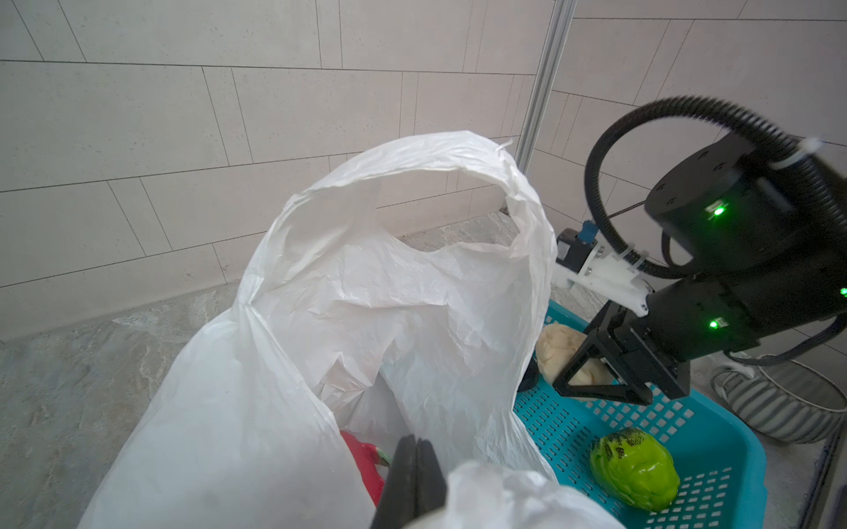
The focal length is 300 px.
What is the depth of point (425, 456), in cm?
8.1
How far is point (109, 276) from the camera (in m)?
0.49
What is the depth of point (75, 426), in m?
0.35
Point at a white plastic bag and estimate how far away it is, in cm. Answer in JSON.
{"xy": [351, 307], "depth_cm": 25.5}
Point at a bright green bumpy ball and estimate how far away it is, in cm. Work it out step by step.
Location: (633, 471)
Edges: (618, 498), (653, 438)
Size in pixels = sqrt((653 - 618)^2 + (498 - 438)^2) = 69 px
True size: about 7.2 cm
Depth = focal length * true size / size in pixels = 300 * 7.2 / 69 = 31.3 cm
